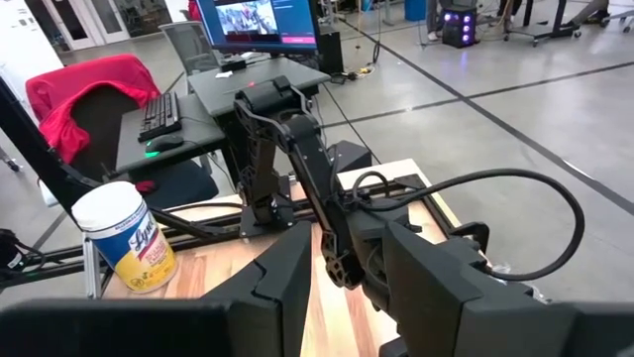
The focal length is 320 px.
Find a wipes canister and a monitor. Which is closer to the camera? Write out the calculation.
Wipes canister: pixel (111, 213), depth: about 55.7 cm
Monitor: pixel (250, 25), depth: about 110.8 cm
Compare the depths: 55.7 < 110.8
Answer: wipes canister
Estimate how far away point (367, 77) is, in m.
3.964
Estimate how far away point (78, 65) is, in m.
1.406
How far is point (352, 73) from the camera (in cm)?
399.2
